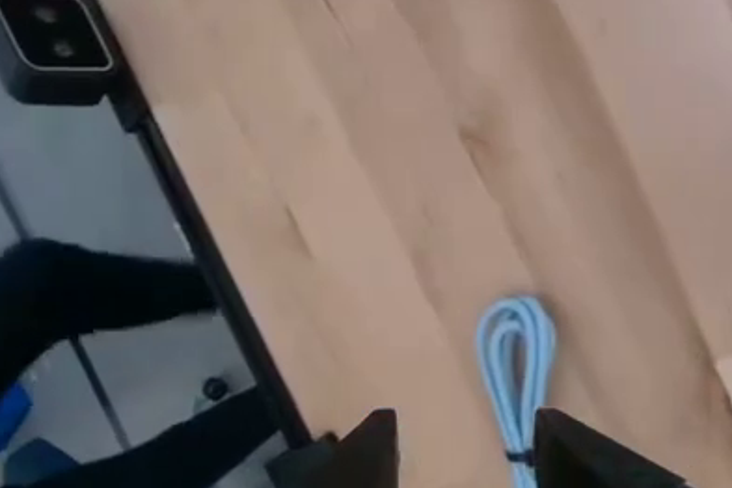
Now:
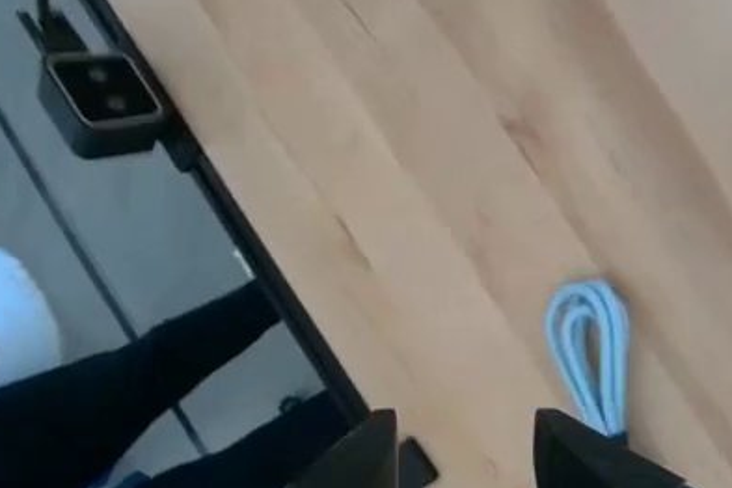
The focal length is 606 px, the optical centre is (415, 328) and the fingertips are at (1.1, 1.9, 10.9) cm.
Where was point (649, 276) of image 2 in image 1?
[579, 298]
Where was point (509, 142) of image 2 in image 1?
[462, 150]
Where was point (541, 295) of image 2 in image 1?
[475, 304]
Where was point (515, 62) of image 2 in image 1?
[475, 71]
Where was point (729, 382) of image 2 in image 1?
[641, 409]
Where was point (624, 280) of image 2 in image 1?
[556, 298]
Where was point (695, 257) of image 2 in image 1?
[624, 286]
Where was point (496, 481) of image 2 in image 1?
[413, 483]
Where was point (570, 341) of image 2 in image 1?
[498, 354]
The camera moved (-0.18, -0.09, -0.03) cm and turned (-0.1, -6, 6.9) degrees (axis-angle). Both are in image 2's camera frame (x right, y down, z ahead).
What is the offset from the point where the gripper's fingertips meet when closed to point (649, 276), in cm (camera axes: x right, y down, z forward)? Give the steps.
Match in image 1: (579, 298)
Lens distortion: small
With the camera's turn undone = (579, 298) rotated by (0.1, 6, -6.9) degrees = (644, 272)
Disparity in x = 644 - 649 = -5 px, too small to triangulate
Estimated depth: about 21.4 cm
Right of the camera = (x - centre x) * depth / focal length = (649 - 415) * 21.4 / 606 = 8.3 cm
Down from the camera = (y - centre y) * depth / focal length = (276 - 328) * 21.4 / 606 = -1.8 cm
From the fingertips = (right, down, depth) - fingertips = (8.3, -1.8, 21.4) - (1.1, 1.9, 10.9) = (7.2, -3.7, 10.5) cm
If I closed now, would that point be between the fingertips? no
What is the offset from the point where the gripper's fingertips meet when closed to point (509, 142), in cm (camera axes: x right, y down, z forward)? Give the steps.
Match in image 1: (462, 150)
Lens distortion: small
With the camera's turn undone = (462, 150) rotated by (0.1, 6, -6.9) degrees = (504, 138)
Disparity in x = 504 - 509 = -5 px, too small to triangulate
Estimated depth: about 22.7 cm
Right of the camera = (x - centre x) * depth / focal length = (509 - 415) * 22.7 / 606 = 3.5 cm
Down from the camera = (y - centre y) * depth / focal length = (142 - 328) * 22.7 / 606 = -7.0 cm
From the fingertips = (right, down, depth) - fingertips = (3.5, -7.0, 22.7) - (1.1, 1.9, 10.9) = (2.4, -8.9, 11.8) cm
If I closed now, would that point be between the fingertips? no
